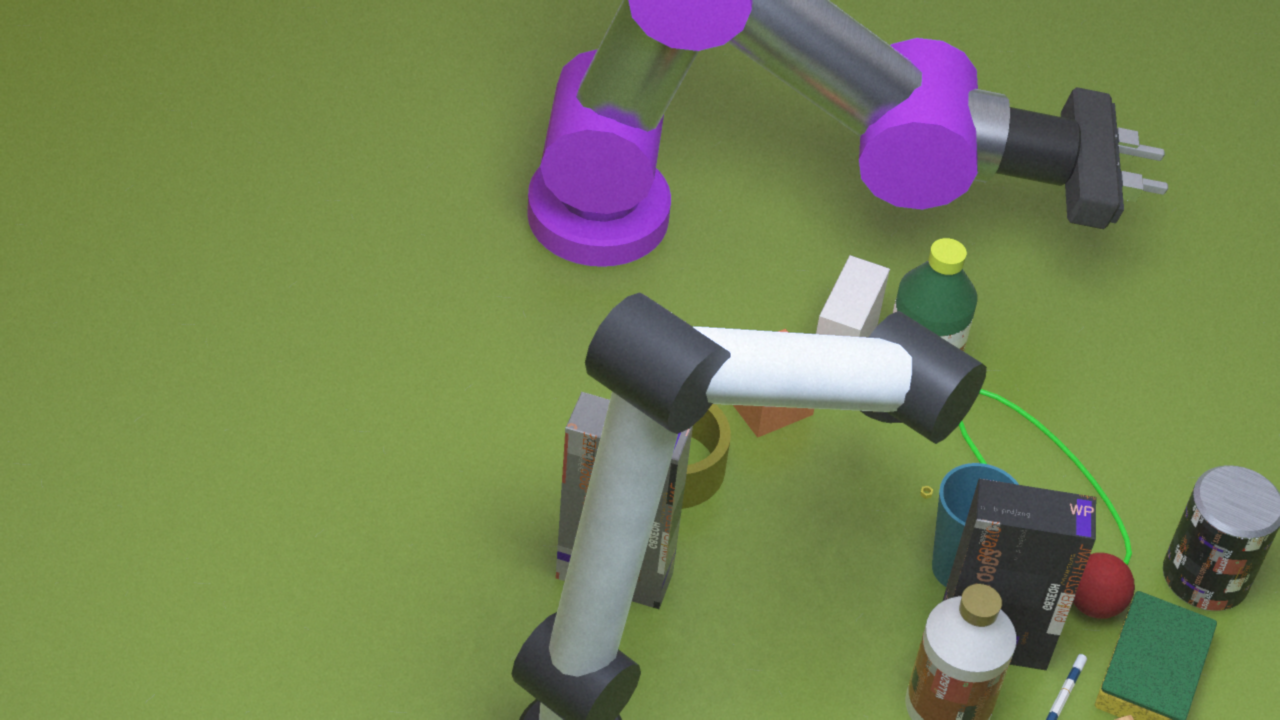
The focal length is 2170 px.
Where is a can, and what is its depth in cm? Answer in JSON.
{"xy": [1222, 538], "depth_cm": 173.7}
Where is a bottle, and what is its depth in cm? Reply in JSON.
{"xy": [962, 658], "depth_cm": 163.4}
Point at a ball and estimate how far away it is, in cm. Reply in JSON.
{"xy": [1104, 586], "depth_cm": 176.0}
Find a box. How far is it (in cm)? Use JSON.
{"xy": [1026, 559], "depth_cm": 165.6}
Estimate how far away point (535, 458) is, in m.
1.870
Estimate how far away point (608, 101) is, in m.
1.910
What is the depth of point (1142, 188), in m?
1.917
